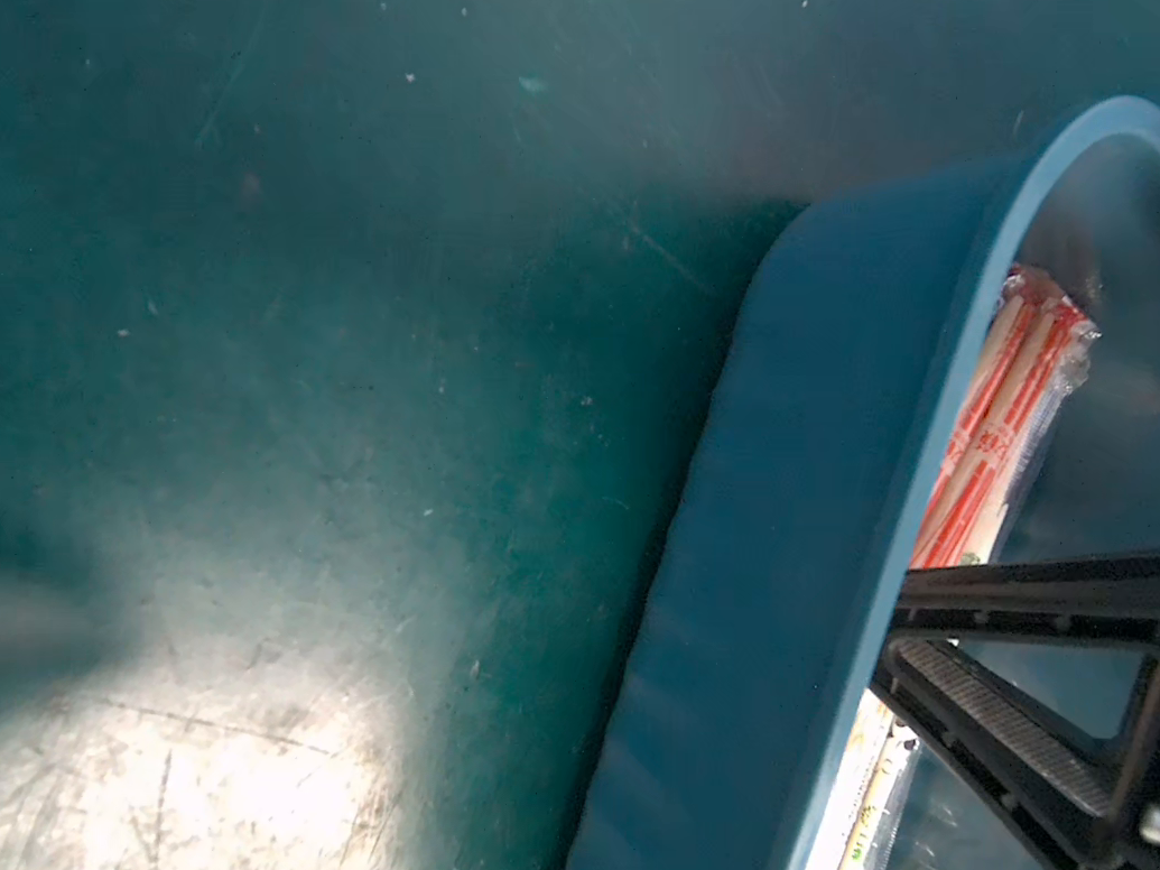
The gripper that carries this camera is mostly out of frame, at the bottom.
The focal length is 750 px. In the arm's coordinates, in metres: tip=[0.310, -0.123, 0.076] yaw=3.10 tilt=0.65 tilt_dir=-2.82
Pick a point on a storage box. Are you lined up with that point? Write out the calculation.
Storage box: at (678, 632)
Going straight down, the gripper lands at: (393, 652)
Error right in the image ≈ 0.054 m
Error up in the image ≈ -0.004 m
Image right, in the arm's axes = (cos(yaw), sin(yaw)) = (cos(3.10), sin(3.10)) = (-0.999, 0.042)
Image up, in the arm's axes = (-sin(yaw), cos(yaw)) = (-0.042, -0.999)
Move = error right × image right + error up × image up = 0.054 × (-0.999, 0.042) + (-0.004) × (-0.042, -0.999) = (-0.054, 0.006) m
New position = tip + move = (0.310, -0.123) + (-0.054, 0.006) = (0.256, -0.117) m
Distance to move = √((-0.054)² + 0.006²) = 0.054 m
Lined up (within 0.02 m)? 0.054 ≥ 0.02, so no
